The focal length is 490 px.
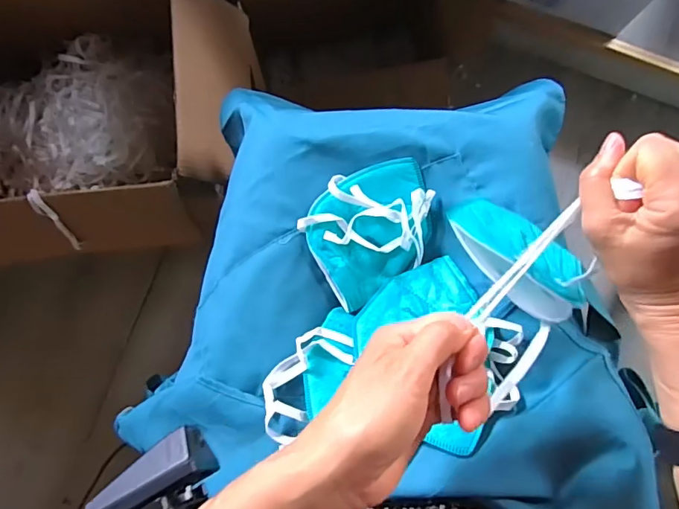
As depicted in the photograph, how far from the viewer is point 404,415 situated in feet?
0.796

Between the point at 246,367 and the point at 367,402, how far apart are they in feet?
0.601

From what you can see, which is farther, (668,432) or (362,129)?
(362,129)

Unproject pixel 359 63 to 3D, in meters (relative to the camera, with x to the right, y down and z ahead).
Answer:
(0.036, -0.344, 0.875)

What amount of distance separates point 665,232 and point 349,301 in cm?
23.9

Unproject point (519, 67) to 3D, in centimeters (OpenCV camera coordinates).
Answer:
(32.7, -34.1, 88.4)

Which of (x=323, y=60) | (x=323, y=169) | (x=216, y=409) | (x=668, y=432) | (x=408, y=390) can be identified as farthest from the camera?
(x=323, y=60)

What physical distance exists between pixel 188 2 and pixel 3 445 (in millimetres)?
884

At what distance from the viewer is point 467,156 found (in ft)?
1.430

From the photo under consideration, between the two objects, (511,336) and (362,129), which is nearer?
(511,336)

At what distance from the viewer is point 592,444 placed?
14.16 inches

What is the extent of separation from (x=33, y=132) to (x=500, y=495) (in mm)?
731

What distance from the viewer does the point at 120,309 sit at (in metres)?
0.930

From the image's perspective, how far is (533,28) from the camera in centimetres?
82.5

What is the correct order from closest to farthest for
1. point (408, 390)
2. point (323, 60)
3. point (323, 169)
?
point (408, 390), point (323, 169), point (323, 60)

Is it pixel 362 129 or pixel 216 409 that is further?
pixel 362 129

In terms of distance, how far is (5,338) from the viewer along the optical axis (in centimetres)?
91.8

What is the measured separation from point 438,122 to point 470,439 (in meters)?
0.272

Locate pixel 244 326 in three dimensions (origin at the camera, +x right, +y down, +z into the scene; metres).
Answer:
(-0.081, 0.061, 0.414)

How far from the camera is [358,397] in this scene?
0.252 meters

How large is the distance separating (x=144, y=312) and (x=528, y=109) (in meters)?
0.776

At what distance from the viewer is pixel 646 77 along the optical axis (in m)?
0.831

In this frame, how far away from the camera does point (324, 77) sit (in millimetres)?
913
